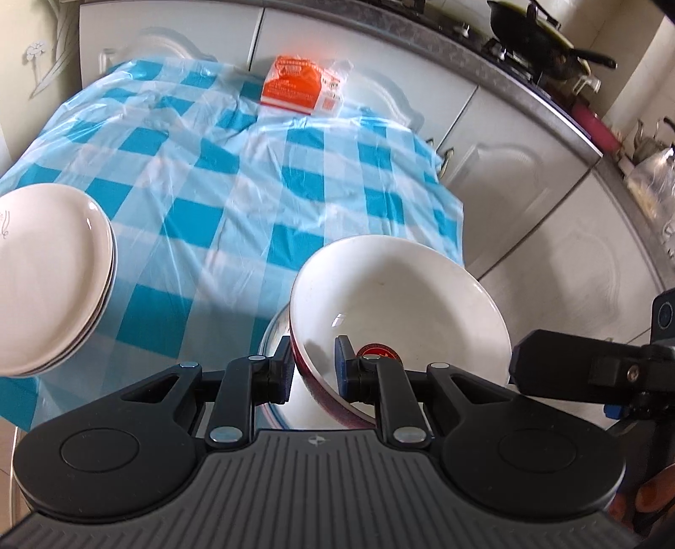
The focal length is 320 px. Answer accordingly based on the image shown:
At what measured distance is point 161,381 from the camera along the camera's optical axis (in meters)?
0.078

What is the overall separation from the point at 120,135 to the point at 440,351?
388mm

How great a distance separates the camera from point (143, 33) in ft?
1.138

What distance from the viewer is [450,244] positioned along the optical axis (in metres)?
0.364

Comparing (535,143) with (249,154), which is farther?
(535,143)

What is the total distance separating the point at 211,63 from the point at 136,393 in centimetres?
51.1

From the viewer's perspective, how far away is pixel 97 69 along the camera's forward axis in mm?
383

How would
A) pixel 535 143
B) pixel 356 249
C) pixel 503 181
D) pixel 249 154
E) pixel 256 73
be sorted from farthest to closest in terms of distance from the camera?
pixel 503 181 > pixel 535 143 > pixel 256 73 > pixel 249 154 > pixel 356 249

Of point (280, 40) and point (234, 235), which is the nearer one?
point (234, 235)

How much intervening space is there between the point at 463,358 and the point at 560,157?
0.626m

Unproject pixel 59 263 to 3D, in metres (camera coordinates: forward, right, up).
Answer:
(0.172, -0.199, 0.000)

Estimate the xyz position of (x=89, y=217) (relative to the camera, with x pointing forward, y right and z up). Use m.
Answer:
(0.184, -0.177, 0.035)

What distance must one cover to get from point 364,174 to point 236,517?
1.274ft

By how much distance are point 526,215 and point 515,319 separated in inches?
10.73

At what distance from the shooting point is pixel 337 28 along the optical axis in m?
0.371

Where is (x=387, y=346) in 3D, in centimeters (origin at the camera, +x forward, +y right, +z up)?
(17.9, 3.9, -5.0)

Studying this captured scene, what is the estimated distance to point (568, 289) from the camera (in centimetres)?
54.6

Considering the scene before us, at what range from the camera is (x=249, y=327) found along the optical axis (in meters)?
0.227

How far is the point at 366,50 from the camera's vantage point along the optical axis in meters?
0.399

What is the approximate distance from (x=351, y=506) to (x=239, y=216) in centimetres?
26.7

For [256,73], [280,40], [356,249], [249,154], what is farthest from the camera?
[256,73]

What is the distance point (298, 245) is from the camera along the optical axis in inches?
11.27

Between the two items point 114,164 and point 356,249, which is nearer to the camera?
point 356,249
